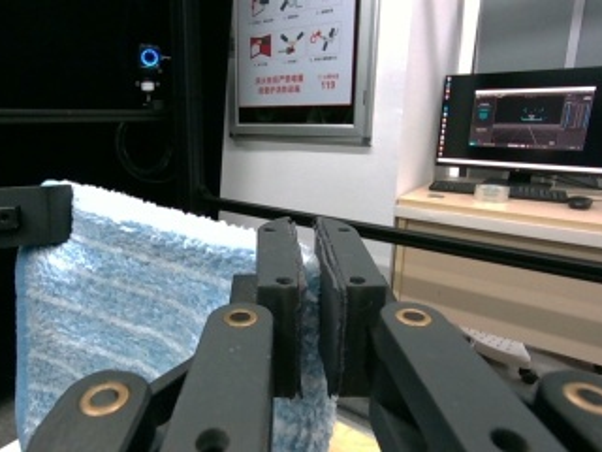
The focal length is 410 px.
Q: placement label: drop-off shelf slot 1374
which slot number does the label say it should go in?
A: it should go in slot 1374.
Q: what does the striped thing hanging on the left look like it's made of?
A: it looks like soft, fluffy fabric.
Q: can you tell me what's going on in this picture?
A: a dark gripper is closed near a light blue and white towel, with a desk, a computer monitor and a wall poster in the background.
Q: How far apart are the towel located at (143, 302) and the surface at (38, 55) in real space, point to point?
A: 1.31 m.
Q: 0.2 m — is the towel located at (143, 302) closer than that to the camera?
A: Yes.
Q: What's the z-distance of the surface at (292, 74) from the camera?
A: 1.51 m.
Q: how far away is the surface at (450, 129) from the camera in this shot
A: 1.69 m.
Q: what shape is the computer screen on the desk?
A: a wide rectangle
